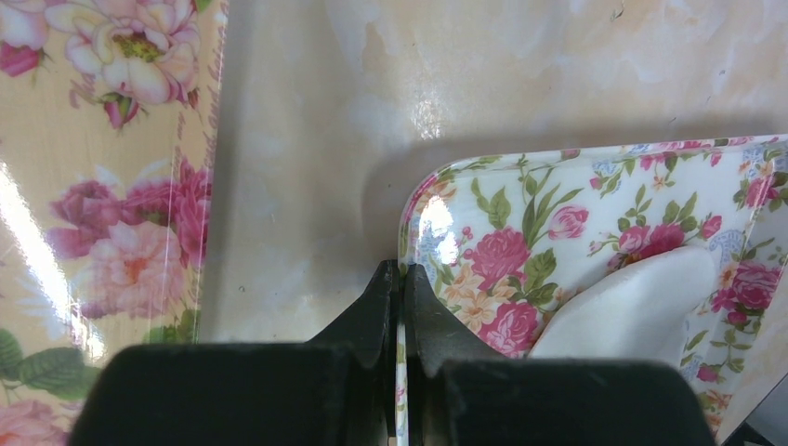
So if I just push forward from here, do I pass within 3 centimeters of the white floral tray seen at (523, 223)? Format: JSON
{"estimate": false}
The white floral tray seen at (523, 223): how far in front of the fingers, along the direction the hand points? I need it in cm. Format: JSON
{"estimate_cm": 2}
